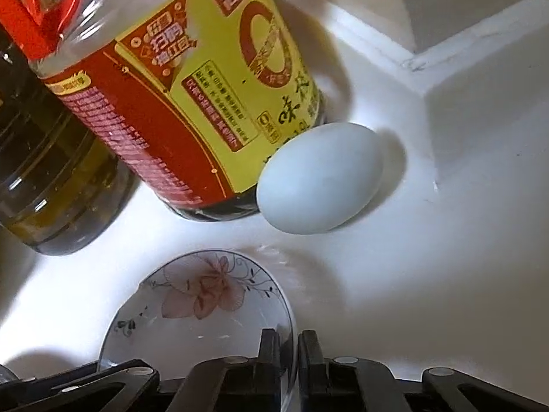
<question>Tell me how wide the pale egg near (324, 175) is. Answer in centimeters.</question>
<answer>6.0 cm.</answer>
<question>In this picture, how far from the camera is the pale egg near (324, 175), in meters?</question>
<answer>0.182 m.</answer>
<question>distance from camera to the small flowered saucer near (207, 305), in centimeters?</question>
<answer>17.6 cm.</answer>
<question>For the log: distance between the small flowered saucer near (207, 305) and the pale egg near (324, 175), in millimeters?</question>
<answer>72 mm.</answer>
